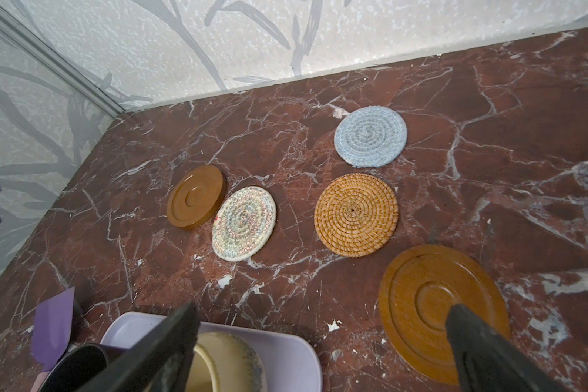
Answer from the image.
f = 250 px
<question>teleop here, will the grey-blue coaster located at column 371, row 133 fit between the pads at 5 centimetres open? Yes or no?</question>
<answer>No.</answer>
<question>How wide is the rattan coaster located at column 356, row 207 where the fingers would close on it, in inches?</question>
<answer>Approx. 4.1 inches.</answer>
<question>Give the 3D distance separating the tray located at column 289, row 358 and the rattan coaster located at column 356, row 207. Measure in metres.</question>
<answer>Approx. 0.169 metres.</answer>
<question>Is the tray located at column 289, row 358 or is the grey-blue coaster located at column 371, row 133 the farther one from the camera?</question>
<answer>The grey-blue coaster.</answer>
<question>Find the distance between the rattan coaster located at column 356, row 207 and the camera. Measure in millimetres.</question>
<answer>Approx. 319 millimetres.</answer>
